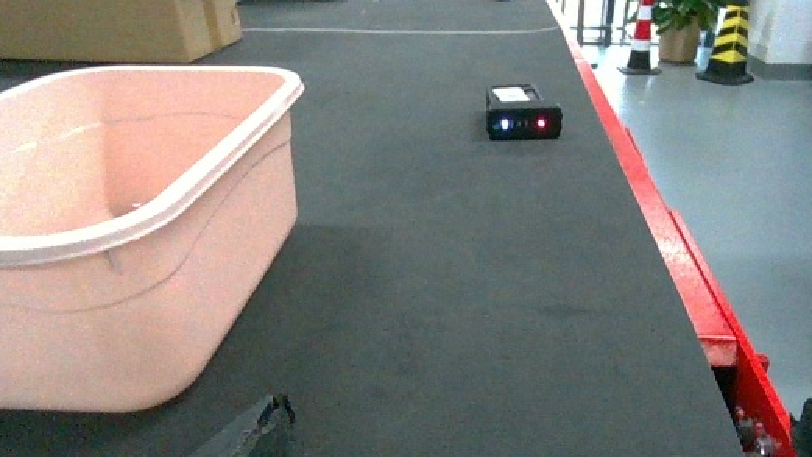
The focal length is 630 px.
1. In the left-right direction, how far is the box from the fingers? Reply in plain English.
That's 20.5 cm left.
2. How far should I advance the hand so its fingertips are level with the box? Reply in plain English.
Approximately 20.2 cm.
